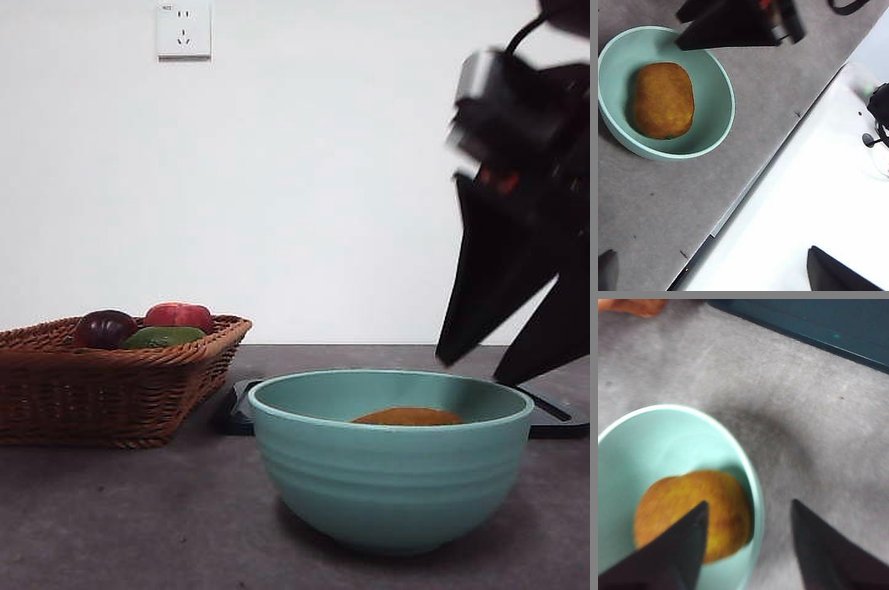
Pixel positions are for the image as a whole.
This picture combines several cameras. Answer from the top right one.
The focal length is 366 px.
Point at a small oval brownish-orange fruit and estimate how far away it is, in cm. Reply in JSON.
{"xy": [662, 100], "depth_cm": 31.0}
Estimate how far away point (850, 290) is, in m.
0.091
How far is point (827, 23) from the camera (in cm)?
51.1
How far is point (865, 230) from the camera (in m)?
0.426
